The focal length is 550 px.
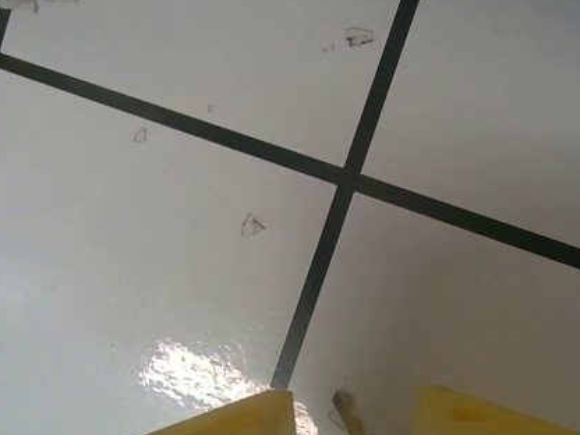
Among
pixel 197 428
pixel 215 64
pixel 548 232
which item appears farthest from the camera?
pixel 215 64

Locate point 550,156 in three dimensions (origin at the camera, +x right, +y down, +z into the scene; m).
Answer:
(0.052, -0.012, 0.106)

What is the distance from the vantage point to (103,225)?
0.450 ft

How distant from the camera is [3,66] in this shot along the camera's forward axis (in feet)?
0.479

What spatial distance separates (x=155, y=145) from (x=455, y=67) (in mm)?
71

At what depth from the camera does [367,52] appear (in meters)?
0.118

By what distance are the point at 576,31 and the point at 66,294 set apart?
0.427ft

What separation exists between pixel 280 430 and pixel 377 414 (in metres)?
0.045

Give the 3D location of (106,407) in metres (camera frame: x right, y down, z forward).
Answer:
(-0.044, 0.046, 0.137)

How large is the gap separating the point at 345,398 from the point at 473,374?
0.092 ft

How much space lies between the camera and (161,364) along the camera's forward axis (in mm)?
132

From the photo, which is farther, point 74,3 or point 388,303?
point 74,3

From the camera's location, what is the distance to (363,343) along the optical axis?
118 mm

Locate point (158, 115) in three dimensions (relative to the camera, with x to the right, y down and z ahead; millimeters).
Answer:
(-31, -24, 133)

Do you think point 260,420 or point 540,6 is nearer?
point 260,420

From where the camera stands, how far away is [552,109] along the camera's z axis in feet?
0.348

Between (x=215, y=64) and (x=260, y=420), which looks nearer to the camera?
(x=260, y=420)

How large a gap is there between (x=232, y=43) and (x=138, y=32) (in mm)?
24

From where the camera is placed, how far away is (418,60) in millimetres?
114

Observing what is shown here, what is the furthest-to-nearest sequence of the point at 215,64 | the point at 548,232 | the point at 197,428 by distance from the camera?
1. the point at 215,64
2. the point at 548,232
3. the point at 197,428

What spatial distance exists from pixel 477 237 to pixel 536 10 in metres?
0.048

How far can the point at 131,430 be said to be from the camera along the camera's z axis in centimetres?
13.5

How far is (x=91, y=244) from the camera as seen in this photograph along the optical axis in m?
0.138
